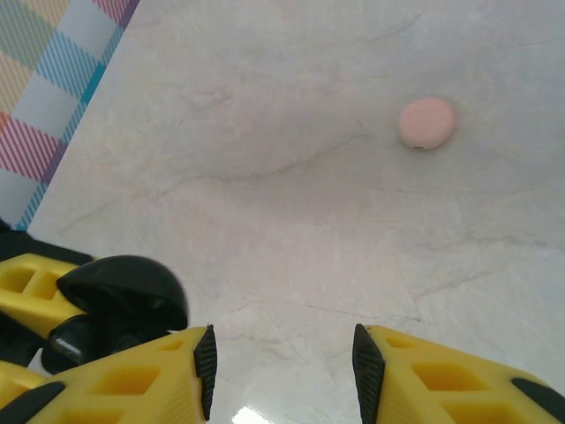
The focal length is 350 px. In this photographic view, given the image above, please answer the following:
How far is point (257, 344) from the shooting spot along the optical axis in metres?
0.343

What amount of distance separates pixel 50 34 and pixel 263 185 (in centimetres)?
52.1

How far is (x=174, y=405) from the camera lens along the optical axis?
6.1 cm

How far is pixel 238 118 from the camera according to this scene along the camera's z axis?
0.447 meters

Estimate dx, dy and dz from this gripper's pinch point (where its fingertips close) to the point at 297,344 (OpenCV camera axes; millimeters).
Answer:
(17, 88, 232)

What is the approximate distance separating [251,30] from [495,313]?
0.453 metres

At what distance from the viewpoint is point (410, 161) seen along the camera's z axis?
1.080 ft

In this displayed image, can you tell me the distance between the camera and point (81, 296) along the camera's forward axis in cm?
11.5

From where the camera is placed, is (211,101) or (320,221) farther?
(211,101)

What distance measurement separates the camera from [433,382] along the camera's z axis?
0.069 metres

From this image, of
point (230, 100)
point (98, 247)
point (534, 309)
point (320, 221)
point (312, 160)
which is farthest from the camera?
point (98, 247)

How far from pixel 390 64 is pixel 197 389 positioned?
0.381 meters

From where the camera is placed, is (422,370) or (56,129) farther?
(56,129)

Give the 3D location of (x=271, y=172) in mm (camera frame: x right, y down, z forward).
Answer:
(-8, -46, 398)

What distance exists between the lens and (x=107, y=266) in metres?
0.113

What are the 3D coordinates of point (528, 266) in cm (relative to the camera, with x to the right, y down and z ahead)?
(19.2, 4.1, 26.4)

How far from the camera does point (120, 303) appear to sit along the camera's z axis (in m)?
0.113

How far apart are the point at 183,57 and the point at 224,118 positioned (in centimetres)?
16.4

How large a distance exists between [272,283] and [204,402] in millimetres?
275

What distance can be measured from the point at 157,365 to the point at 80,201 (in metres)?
0.560

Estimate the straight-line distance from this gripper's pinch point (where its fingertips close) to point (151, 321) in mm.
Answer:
48

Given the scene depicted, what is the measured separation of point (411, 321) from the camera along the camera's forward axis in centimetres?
28.8

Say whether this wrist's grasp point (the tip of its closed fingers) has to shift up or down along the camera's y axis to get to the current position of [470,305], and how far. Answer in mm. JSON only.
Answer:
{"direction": "down", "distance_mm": 38}

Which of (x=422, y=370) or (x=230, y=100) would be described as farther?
(x=230, y=100)

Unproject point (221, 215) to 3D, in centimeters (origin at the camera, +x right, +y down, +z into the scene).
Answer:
(-6.8, 0.3, 41.2)

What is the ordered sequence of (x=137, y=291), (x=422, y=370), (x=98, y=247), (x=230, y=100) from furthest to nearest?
(x=98, y=247) > (x=230, y=100) > (x=137, y=291) > (x=422, y=370)

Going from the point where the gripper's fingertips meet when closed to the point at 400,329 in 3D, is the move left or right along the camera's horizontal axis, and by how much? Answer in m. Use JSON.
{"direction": "right", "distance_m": 0.101}
